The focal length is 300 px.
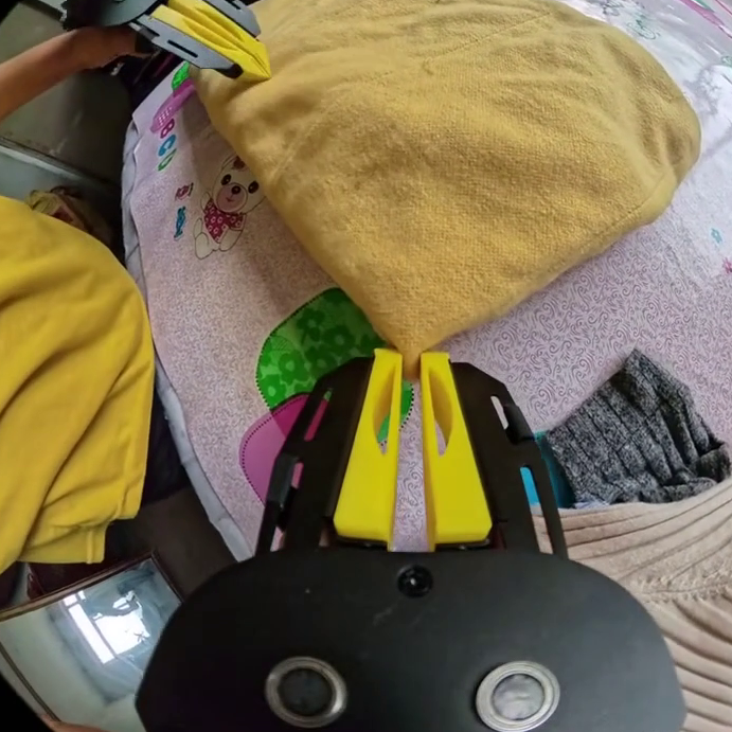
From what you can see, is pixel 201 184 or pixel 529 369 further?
pixel 201 184

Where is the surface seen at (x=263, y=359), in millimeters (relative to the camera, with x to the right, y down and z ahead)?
(-100, -6, 283)

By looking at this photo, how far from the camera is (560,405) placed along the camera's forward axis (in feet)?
0.65

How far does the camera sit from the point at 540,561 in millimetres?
44

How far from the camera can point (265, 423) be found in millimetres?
281

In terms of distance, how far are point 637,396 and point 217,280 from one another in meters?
0.42

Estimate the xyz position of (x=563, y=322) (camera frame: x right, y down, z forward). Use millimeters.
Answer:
(154, -33, 198)

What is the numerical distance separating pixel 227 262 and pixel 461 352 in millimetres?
263

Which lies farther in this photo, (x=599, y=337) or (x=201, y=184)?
(x=201, y=184)

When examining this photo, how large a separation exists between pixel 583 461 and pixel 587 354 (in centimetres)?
8.6

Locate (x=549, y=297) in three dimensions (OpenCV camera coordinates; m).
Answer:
(0.144, -0.054, 0.202)

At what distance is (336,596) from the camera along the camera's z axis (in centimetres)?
4.5

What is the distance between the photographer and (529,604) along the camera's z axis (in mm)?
38

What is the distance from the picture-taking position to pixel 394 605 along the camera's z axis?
0.140 feet

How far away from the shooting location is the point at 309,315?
0.27 meters

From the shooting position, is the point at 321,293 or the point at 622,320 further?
the point at 321,293

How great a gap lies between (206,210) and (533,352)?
0.40 metres

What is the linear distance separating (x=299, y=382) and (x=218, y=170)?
0.31 metres

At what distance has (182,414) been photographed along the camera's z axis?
0.32 metres

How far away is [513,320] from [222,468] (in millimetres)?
322

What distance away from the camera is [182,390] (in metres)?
0.32
